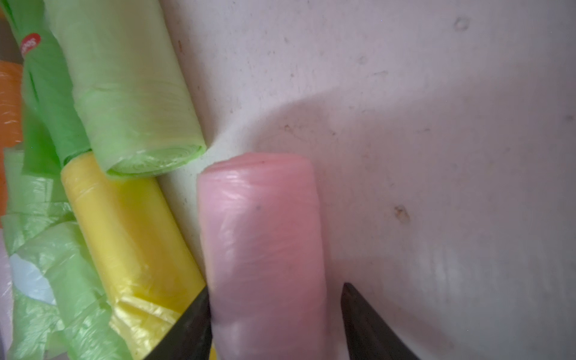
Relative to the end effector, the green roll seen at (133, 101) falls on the left.
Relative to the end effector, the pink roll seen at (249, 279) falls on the left.
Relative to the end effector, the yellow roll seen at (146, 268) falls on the left.
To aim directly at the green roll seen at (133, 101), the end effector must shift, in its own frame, up.
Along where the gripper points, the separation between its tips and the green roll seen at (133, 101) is 3 centimetres.
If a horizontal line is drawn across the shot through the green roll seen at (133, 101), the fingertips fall below it.
